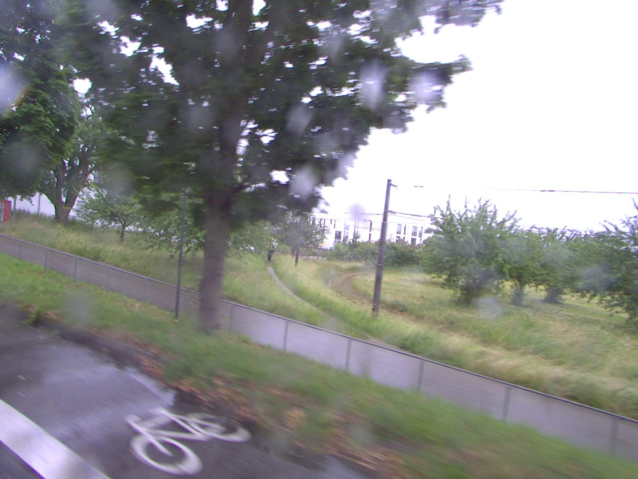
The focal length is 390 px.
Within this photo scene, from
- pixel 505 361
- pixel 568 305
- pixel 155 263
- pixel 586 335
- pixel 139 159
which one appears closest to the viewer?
pixel 139 159

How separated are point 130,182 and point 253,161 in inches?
116

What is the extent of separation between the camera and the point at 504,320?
71.6 ft

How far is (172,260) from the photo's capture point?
72.6 ft

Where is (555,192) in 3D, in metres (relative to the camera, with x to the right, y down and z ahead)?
(8.87, -1.70, 15.06)

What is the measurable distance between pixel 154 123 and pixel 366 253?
53.7 m

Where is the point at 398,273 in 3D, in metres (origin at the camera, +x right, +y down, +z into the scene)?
(11.26, 4.63, 55.70)

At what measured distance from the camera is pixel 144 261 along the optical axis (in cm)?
2073

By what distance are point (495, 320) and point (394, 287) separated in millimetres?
14878

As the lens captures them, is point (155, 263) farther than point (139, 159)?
Yes

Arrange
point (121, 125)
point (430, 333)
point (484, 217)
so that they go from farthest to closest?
point (484, 217), point (430, 333), point (121, 125)

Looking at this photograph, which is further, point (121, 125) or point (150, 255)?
point (150, 255)

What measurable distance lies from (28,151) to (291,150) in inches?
427

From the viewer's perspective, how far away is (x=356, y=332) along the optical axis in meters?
15.3

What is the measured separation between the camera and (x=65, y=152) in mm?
12503

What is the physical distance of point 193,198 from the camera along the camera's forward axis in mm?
5773

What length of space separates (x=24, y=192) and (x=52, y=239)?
14.2 meters

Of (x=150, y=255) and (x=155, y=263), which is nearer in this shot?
(x=155, y=263)

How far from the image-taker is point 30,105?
12.7 metres

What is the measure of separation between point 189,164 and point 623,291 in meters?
27.6

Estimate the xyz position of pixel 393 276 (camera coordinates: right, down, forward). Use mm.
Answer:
(9374, 4489, 49775)

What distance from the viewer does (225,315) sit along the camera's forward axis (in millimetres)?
14908

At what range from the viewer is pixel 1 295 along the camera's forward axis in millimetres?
6294
